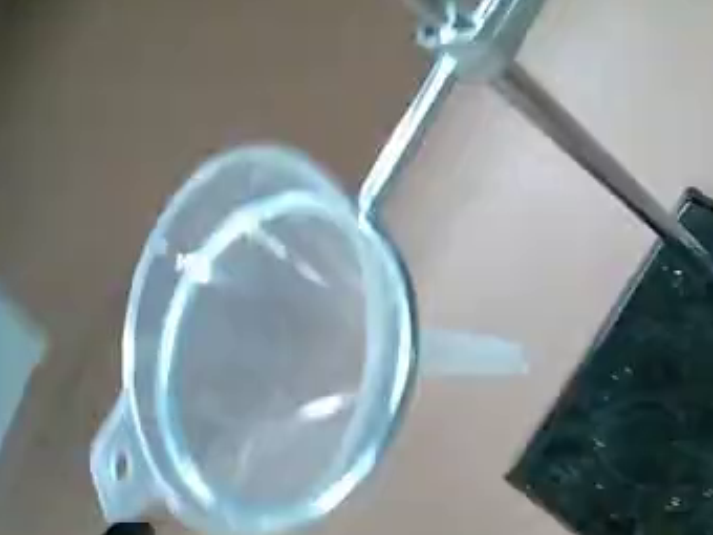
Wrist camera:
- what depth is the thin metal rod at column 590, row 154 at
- 24.6 cm
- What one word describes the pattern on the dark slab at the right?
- Speckled
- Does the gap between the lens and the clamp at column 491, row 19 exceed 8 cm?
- yes
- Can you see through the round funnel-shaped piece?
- Yes, it's see-through.
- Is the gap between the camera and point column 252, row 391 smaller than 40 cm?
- yes
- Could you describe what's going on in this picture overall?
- A clear plastic funnel rests in a shiny metal ring that is attached to a stand. The stand's rod rises from a dark base on the right, and the surface beneath is a plain beige-brown. The view is tilted and a bit blurry, looking down from above.
